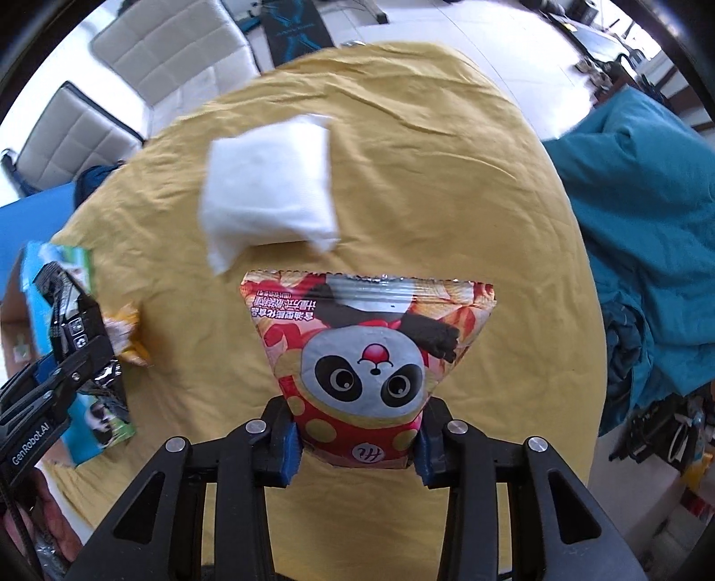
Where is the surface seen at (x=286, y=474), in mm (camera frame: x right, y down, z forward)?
(-20, 47, 64)

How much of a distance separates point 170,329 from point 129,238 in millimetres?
119

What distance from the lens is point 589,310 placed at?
163mm

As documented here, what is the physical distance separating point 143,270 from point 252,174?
6.45 inches

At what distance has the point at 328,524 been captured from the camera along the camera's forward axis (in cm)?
19.4

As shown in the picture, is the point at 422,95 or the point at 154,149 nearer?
the point at 422,95

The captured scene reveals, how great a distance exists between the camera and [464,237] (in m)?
0.176

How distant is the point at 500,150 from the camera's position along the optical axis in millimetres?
168

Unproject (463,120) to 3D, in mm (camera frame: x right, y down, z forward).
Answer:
(85, -146, 172)

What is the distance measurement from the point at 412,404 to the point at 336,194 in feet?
0.526

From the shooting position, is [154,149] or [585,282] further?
[154,149]

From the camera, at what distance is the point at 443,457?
0.223 ft

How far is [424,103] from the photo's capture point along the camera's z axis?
17.8 centimetres

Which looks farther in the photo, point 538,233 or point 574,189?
point 574,189

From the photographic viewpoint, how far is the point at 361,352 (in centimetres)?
6.8

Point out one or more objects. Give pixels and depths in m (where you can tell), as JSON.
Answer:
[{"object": "teal blanket", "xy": [639, 224]}, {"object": "red panda snack bag", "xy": [367, 371], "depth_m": 0.068}]

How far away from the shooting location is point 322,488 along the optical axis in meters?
0.194

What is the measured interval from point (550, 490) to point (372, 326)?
0.073 meters
